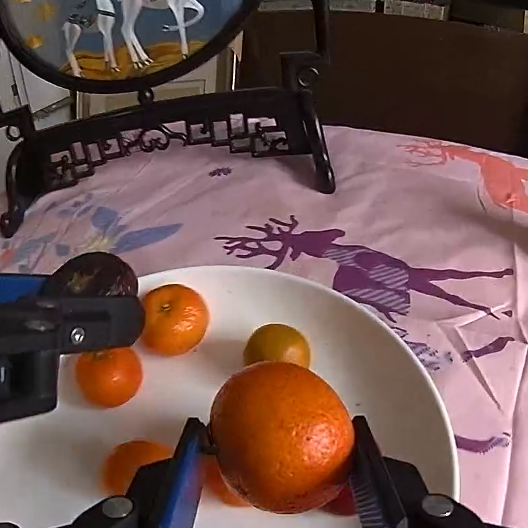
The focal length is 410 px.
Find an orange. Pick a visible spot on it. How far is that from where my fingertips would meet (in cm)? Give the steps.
Where the fingertips would meet: at (283, 437), depth ≈ 12.9 cm
Orange: at (282, 436), depth ≈ 9.8 cm
Forward = object depth - fingertip depth = 9.8 - 12.9 = -3.1 cm
Right of the fingertips ≈ 0.0 cm
Down from the fingertips ≈ -0.9 cm
Total distance = √(forward² + right² + down²) = √((-3.1)² + 0.0² + (-0.9)²) = 3.2 cm
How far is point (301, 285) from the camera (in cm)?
25.0
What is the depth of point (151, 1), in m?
0.308
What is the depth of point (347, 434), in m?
0.104
